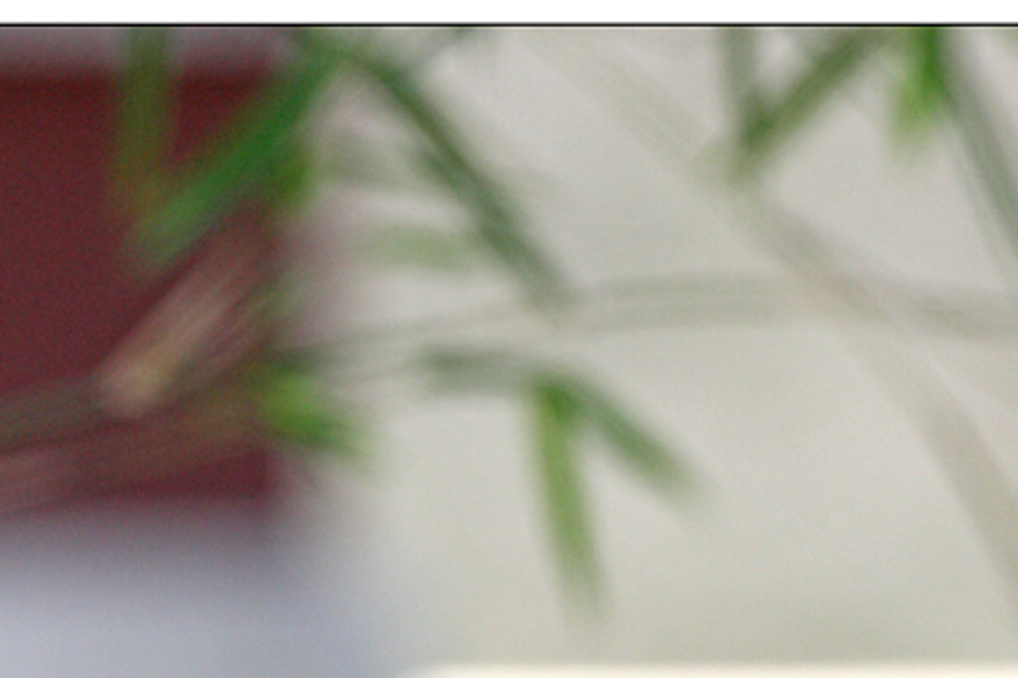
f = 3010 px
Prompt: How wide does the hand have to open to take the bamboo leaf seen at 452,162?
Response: 1.3 cm

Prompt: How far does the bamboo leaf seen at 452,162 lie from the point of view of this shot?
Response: 86.7 cm

